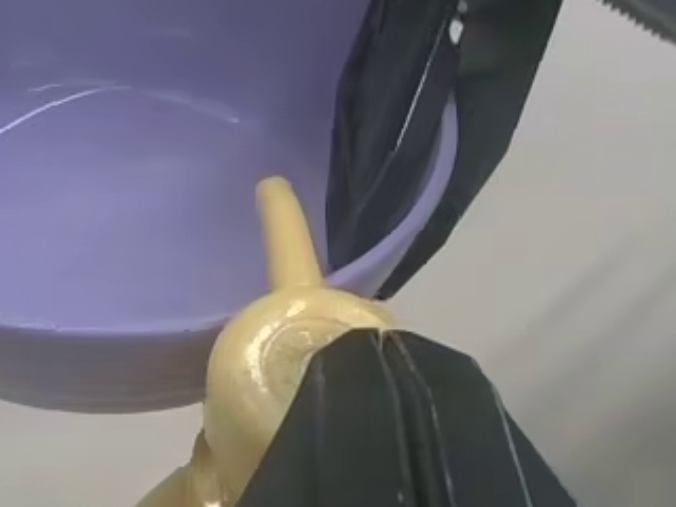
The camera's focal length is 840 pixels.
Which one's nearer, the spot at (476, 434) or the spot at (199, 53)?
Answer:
the spot at (476, 434)
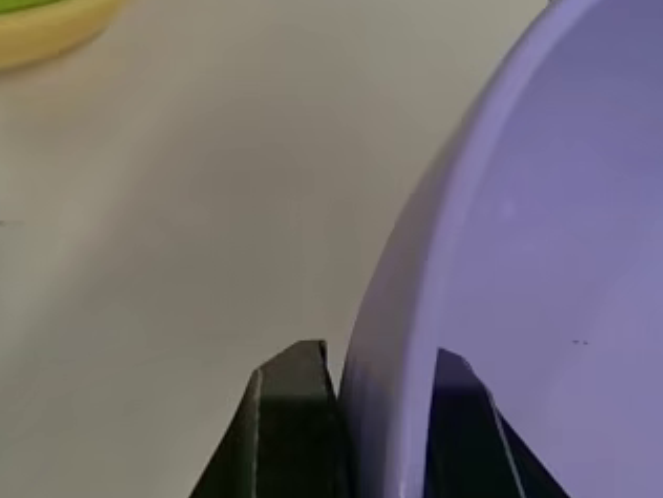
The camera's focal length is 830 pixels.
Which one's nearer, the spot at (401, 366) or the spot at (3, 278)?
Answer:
the spot at (401, 366)
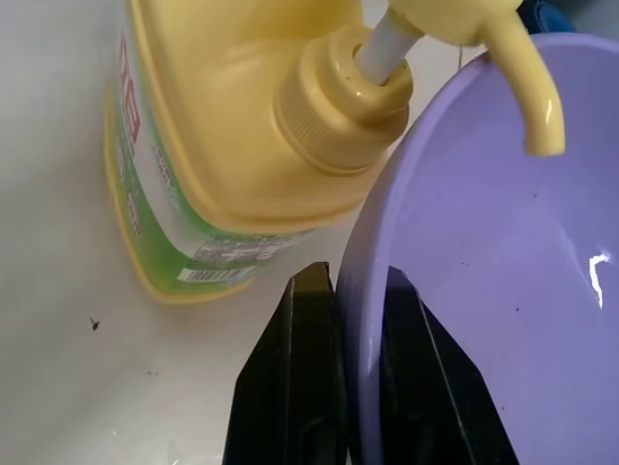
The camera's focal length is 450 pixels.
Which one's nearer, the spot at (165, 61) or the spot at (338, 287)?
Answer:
the spot at (338, 287)
